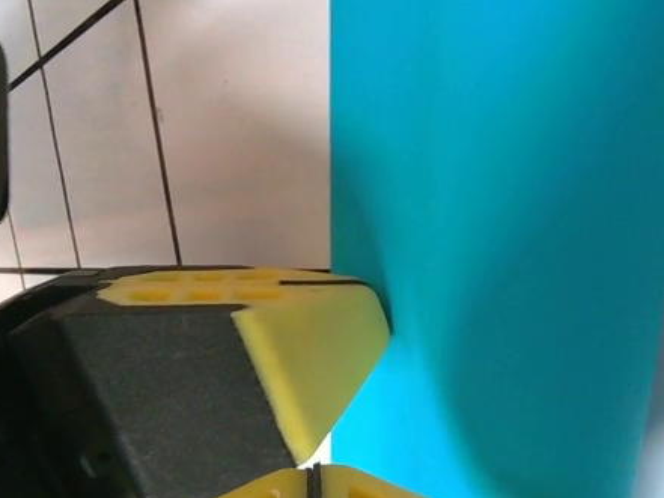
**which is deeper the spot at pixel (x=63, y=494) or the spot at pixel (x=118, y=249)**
spot at pixel (x=118, y=249)

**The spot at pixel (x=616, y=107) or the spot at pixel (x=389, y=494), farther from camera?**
spot at pixel (x=616, y=107)

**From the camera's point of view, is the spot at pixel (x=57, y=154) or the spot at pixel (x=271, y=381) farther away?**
spot at pixel (x=57, y=154)

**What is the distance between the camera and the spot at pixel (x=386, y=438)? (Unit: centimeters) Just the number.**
15.1

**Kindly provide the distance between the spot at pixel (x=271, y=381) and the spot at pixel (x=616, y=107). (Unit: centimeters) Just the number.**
7.7

